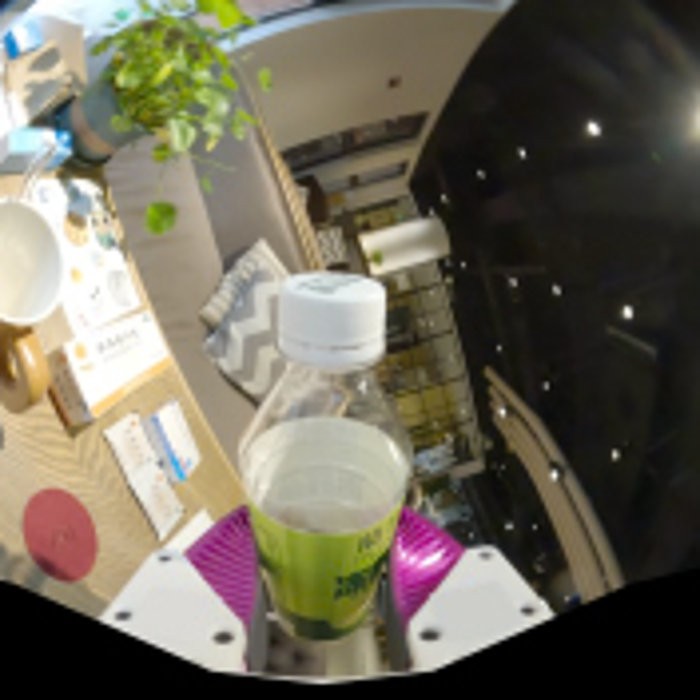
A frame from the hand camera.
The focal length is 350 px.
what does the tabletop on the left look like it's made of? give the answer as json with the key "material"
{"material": "wood"}
Estimate depth: the light wooden tabletop at <200, 415>.
515 mm
what is distance of the surface at <550, 467> to the camera
3371 mm
Between the surface at <157, 149> and the surface at <443, 240>, which is nearer the lens?
the surface at <157, 149>
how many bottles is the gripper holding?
the gripper is holding one bottle.
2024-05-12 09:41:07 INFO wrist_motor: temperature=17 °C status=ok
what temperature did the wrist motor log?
the wrist motor logged a temperature of 17 °C.
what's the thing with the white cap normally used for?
it's a bottle, normally used for holding a drink.
